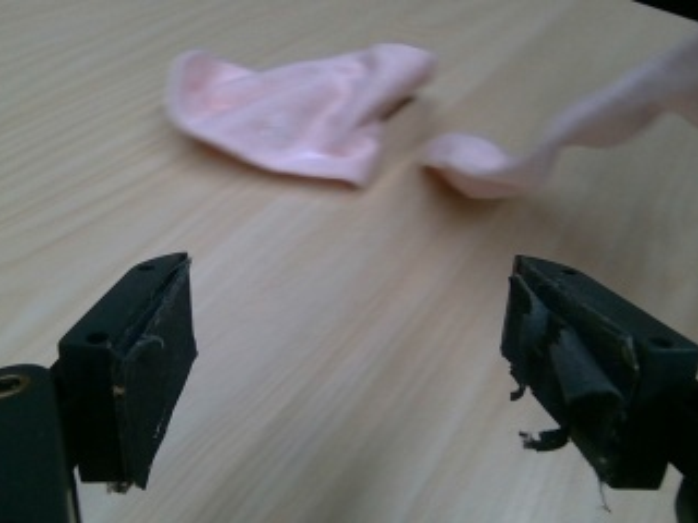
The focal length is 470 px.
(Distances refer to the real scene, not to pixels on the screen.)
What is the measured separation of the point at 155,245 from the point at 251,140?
5.9 centimetres

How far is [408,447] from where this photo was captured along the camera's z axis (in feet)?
0.44

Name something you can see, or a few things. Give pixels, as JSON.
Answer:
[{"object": "held sock", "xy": [598, 116]}]

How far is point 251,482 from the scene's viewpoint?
120 millimetres

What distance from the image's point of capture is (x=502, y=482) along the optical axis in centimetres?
13.3

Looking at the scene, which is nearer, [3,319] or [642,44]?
[3,319]

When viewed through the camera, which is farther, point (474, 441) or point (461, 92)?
point (461, 92)

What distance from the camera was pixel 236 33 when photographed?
0.941 feet

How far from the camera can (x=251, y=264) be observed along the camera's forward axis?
16.8cm

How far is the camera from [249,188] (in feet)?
0.64

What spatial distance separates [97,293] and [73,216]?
39 mm

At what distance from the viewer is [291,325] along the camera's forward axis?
0.15 meters

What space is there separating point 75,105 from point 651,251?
26.7 centimetres

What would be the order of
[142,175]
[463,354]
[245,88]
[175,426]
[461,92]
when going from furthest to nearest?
[461,92] → [245,88] → [142,175] → [463,354] → [175,426]

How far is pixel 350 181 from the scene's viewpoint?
8.20 inches

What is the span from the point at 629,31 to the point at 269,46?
0.30 meters

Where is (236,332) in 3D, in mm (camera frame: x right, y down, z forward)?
(-36, 23, 148)

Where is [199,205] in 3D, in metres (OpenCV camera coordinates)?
(-0.059, -0.022, 0.182)
